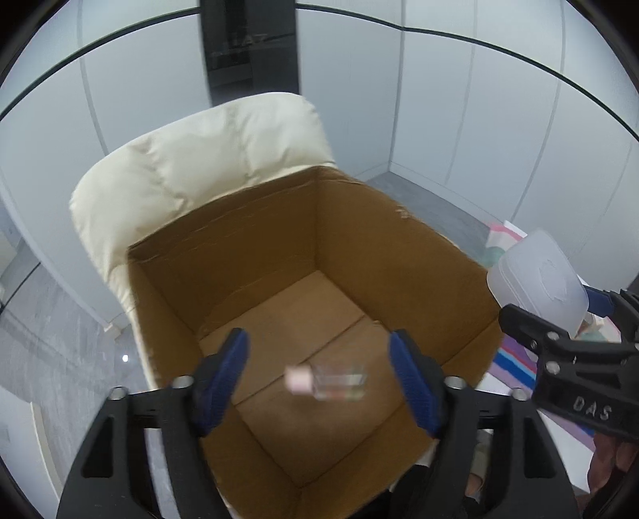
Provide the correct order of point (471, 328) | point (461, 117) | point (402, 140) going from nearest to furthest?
point (471, 328)
point (461, 117)
point (402, 140)

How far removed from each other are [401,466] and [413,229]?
22.4cm

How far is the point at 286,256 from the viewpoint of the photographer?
1.321 ft

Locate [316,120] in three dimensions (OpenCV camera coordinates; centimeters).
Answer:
(-0.2, -30.8, 44.1)

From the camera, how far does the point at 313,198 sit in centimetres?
35.1

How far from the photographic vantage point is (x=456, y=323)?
0.253 meters

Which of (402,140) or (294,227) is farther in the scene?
(402,140)

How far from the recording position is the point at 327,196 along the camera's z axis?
338 mm

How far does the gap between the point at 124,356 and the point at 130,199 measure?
0.823 metres

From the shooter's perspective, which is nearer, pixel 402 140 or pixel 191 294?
pixel 191 294

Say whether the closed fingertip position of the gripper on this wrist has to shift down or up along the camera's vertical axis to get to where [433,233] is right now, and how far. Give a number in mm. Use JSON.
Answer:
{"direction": "up", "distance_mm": 72}

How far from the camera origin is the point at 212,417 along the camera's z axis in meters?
0.063

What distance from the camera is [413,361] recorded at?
0.084 meters

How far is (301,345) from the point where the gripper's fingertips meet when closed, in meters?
0.256

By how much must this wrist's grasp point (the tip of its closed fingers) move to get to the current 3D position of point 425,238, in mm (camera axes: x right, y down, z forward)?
(115, -68, 111)

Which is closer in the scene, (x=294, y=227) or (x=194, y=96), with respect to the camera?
(x=294, y=227)

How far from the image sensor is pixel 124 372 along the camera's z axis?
692 millimetres

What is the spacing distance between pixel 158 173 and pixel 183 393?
40.6cm

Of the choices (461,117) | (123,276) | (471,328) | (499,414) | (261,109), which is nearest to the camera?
(499,414)

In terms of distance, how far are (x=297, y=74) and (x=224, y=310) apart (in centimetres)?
90.9

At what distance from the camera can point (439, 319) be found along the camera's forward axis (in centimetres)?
27.5

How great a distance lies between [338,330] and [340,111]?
1.058 metres

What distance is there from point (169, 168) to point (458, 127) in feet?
4.526

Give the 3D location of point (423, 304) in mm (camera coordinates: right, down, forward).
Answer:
(134, 44, 288)

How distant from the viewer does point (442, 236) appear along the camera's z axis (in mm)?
225

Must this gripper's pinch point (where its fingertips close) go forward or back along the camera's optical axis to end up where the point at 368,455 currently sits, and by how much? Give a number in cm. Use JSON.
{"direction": "forward", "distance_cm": 6.9}

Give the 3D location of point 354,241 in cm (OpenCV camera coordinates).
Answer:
(5.2, -4.0, 34.5)
